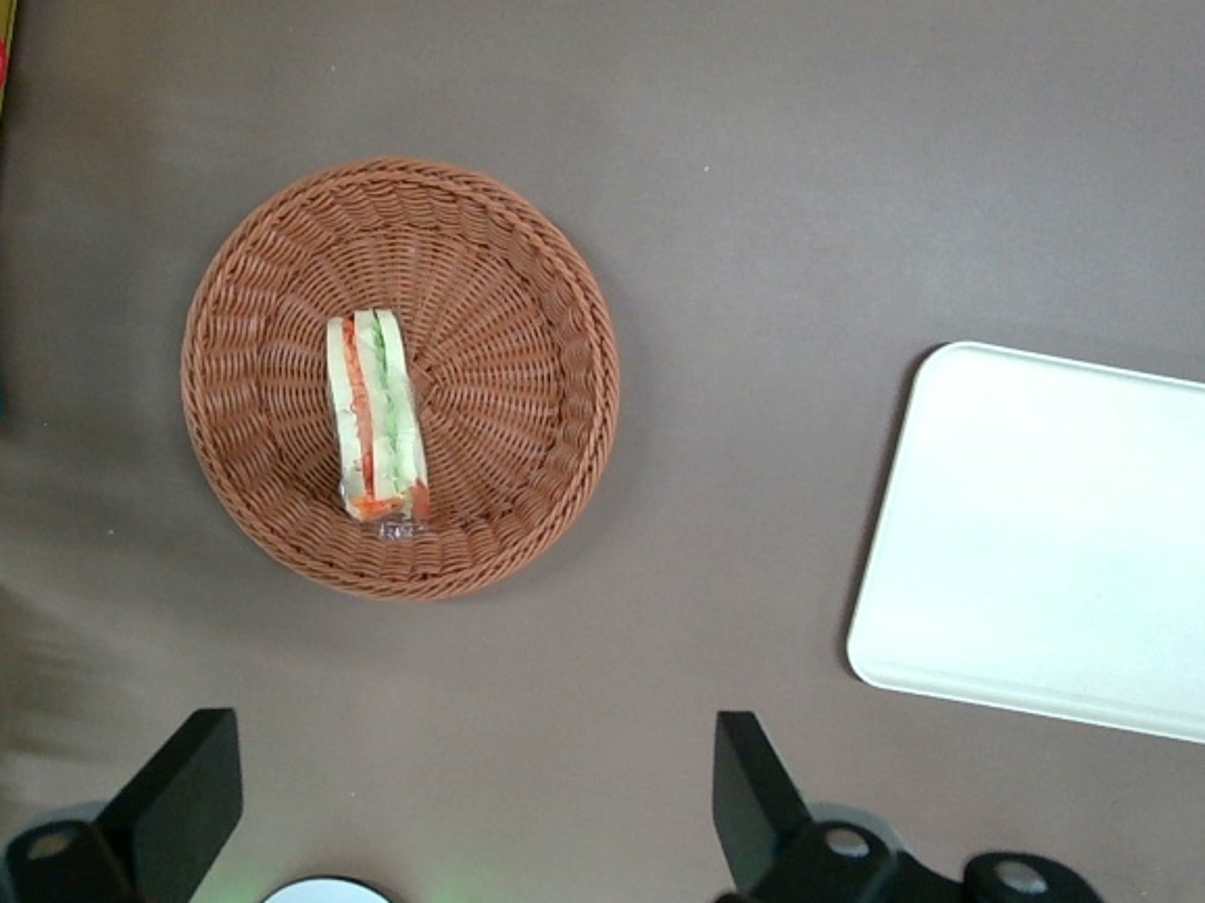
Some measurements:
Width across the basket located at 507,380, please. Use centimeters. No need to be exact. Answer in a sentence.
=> The real width of the basket located at 507,380 is roughly 29 centimeters.
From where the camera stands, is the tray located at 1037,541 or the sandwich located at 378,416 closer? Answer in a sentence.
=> Of the sandwich located at 378,416 and the tray located at 1037,541, the one nearer the lens is the sandwich.
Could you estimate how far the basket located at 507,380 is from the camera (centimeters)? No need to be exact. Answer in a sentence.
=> Along the camera's viewing axis, the basket located at 507,380 is 58 centimeters out.
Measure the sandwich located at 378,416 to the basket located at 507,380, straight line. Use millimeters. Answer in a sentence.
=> distance from the sandwich located at 378,416 to the basket located at 507,380 is roughly 108 millimeters
